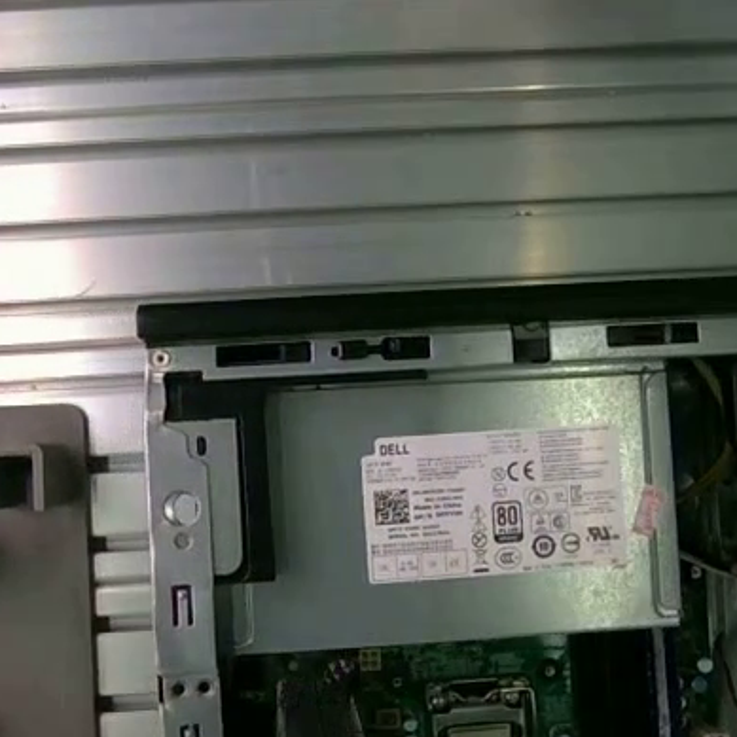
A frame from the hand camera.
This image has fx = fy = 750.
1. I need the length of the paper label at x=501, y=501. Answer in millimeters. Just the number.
77
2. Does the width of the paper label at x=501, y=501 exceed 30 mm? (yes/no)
Yes.
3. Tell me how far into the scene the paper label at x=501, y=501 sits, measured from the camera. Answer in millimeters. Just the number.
221
